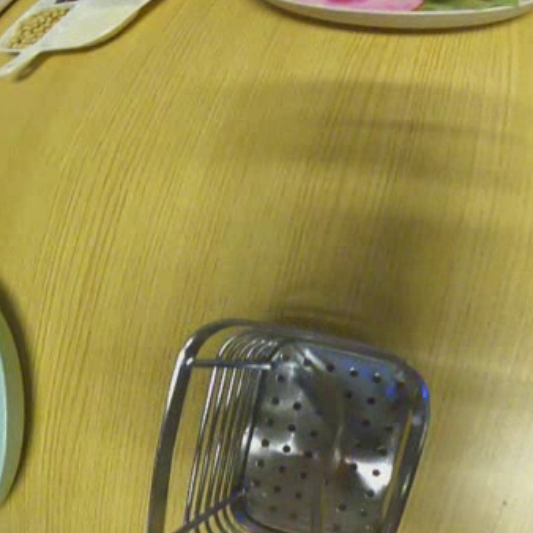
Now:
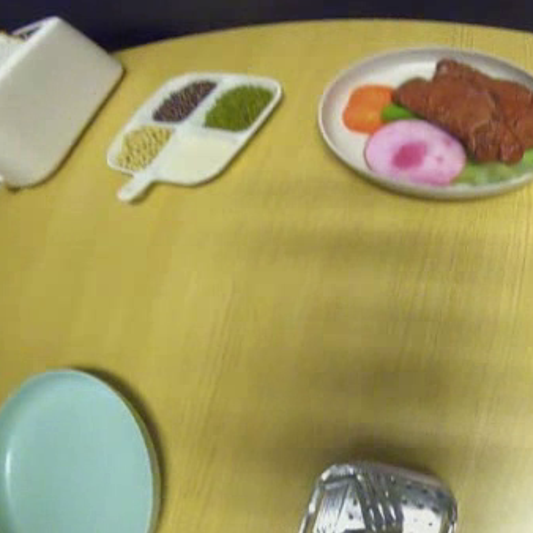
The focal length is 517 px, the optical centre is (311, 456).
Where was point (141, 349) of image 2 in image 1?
[7, 231]
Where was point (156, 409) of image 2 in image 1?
[21, 300]
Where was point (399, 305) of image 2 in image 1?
[336, 142]
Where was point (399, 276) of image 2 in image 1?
[336, 110]
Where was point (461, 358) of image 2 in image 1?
[424, 211]
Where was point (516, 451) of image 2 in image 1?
[512, 324]
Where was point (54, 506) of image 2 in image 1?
out of view
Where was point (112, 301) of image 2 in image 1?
out of view
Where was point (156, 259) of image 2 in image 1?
[35, 128]
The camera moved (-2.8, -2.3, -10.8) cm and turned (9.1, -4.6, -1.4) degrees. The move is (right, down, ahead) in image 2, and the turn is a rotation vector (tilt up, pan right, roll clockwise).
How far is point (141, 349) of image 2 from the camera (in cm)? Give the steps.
Same point in image 1: (7, 231)
Lens distortion: too large to triangulate
Depth ≈ 40.8 cm
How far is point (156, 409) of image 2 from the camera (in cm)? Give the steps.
Same point in image 1: (21, 300)
Lens distortion: too large to triangulate
Depth ≈ 40.4 cm
